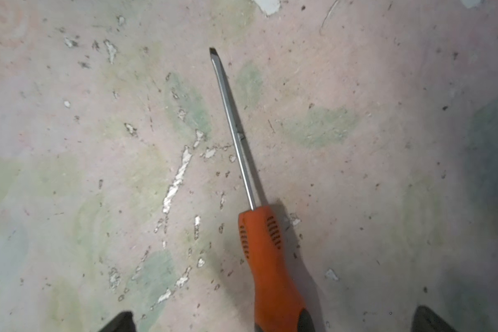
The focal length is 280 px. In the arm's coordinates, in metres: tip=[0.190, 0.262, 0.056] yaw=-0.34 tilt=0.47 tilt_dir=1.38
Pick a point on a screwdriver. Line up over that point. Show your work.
Screwdriver: at (274, 282)
Where the gripper would land: (267, 285)
Offset right in the picture: about 0.004 m
Offset up in the picture: about 0.001 m
Picture right, in the arm's axes = (cos(yaw), sin(yaw)) = (cos(-0.34), sin(-0.34)) = (0.943, -0.333)
Picture up, in the arm's axes = (-sin(yaw), cos(yaw)) = (0.333, 0.943)
Move = offset right * picture right + offset up * picture up = 0.004 * (0.943, -0.333) + 0.001 * (0.333, 0.943) = (0.004, 0.000) m
Target = tip + move = (0.190, 0.262) + (0.004, 0.000) = (0.194, 0.262) m
Length of the move = sqrt(0.004^2 + 0.000^2) = 0.004 m
Lined up to begin with (within 0.02 m)? 0.004 < 0.02, so yes
